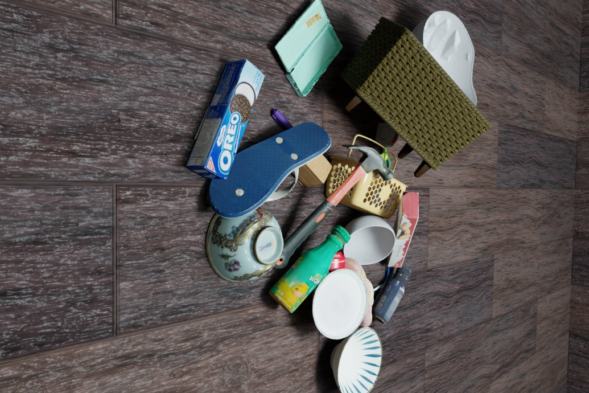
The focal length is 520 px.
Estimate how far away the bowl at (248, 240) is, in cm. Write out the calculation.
Edges: (205, 244), (282, 244)
True size ≈ 14.9 cm
Size in pixels = 282 - 205 = 77 px
Distance = focal length · true size / size in pixels = 520 · 14.9 / 77 = 100.6 cm
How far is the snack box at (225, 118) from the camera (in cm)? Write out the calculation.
Edges: (248, 60), (204, 177)
True size ≈ 23.2 cm
Size in pixels = √((248 - 204)² + (177 - 60)²) = 125 px
Distance = focal length · true size / size in pixels = 520 · 23.2 / 125 = 96.5 cm
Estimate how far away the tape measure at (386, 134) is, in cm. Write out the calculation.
Edges: (377, 128), (396, 140)
True size ≈ 6.0 cm
Size in pixels = √((396 - 377)² + (140 - 128)²) = 22 px
Distance = focal length · true size / size in pixels = 520 · 6.0 / 22 = 141.8 cm
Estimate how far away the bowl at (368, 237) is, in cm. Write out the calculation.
Edges: (344, 245), (394, 244)
True size ≈ 12.0 cm
Size in pixels = √((394 - 344)² + (245 - 244)²) = 50 px
Distance = focal length · true size / size in pixels = 520 · 12.0 / 50 = 124.8 cm
